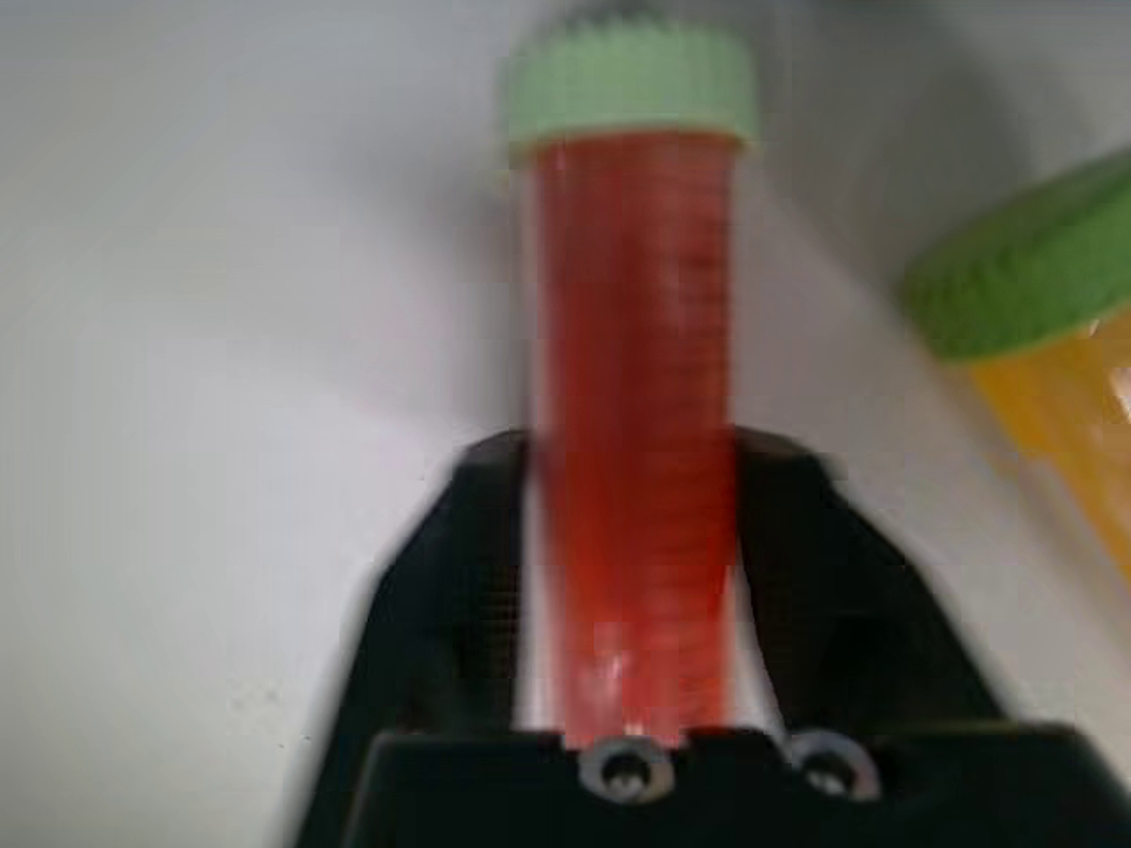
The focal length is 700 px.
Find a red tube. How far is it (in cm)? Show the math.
Location: (633, 460)
Opposite edges: (538, 440), (730, 436)
Size in pixels = sqrt((730 - 538)^2 + (440 - 436)^2) = 192 px
Real size ≈ 2.6 cm
Distance from the camera = focal length * real size / size in pixels = 700 * 2.6 / 192 = 9.5 cm
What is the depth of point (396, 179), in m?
0.113
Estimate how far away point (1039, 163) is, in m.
0.106
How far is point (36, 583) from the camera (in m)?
0.131
